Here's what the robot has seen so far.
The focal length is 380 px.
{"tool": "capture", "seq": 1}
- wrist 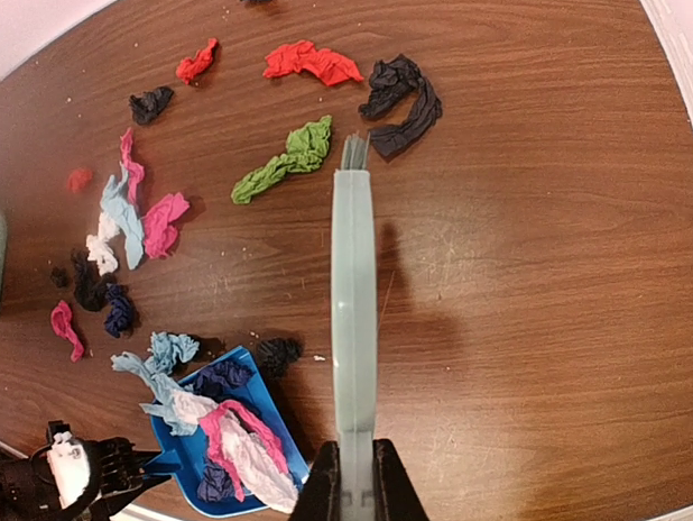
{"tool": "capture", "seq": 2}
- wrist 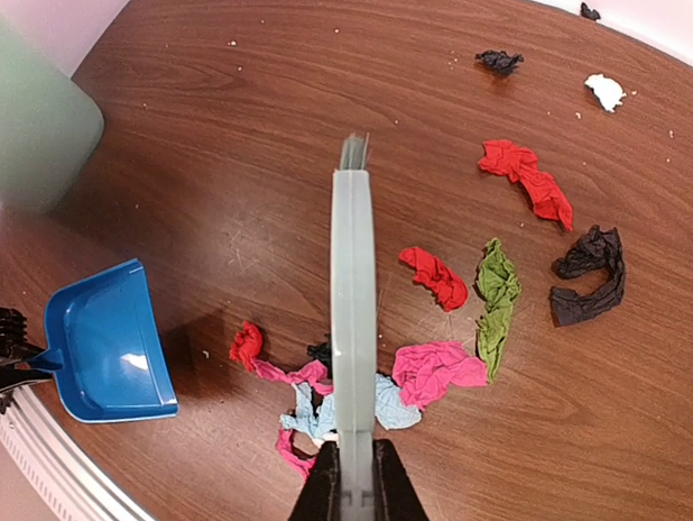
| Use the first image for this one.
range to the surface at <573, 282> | 258 millimetres |
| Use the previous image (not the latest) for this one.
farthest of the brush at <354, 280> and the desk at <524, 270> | the desk |
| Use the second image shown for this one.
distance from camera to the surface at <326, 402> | 277 millimetres |
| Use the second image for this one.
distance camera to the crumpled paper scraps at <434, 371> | 276 millimetres |
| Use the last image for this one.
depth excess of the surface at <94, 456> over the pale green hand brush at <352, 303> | 244 millimetres |
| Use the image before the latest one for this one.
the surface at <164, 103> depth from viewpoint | 360 millimetres |
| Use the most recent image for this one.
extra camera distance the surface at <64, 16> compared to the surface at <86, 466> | 141 millimetres |
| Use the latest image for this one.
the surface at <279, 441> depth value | 287 millimetres |
